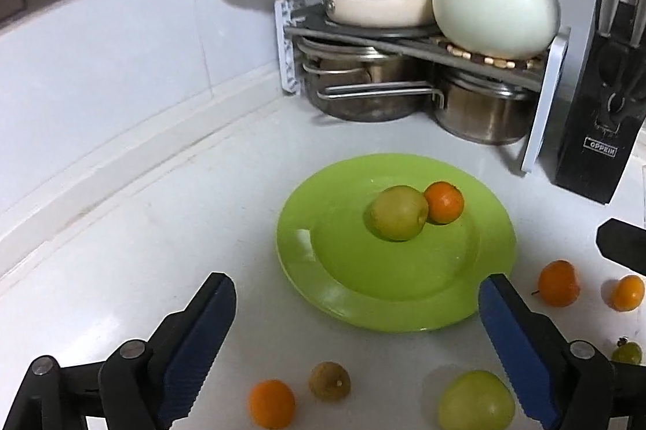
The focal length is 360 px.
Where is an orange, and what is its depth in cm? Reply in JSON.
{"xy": [444, 202], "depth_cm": 32.2}
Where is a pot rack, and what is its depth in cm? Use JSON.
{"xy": [400, 47], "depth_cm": 40.4}
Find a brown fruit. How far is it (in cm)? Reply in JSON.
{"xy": [329, 380], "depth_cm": 20.5}
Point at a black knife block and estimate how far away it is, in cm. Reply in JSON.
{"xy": [613, 113], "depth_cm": 31.1}
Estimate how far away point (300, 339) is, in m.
0.253
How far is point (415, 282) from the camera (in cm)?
29.0
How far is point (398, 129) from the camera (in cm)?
49.6
